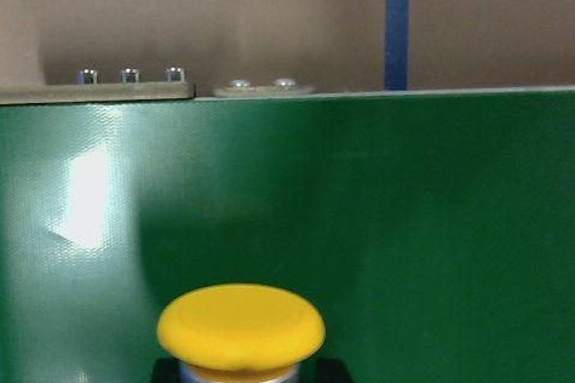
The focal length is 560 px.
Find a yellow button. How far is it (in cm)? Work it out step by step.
Pixel: (236, 327)
Opposite edges: (157, 331), (323, 331)
Size in pixels = 323 - 157 = 166 px
Physical size ~ 4.0 cm
Distance from the camera = focal length * physical size / size in pixels = 560 * 4.0 / 166 = 13.5 cm
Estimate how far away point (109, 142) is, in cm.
18.3
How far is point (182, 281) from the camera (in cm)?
19.1
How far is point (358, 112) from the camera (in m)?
0.181
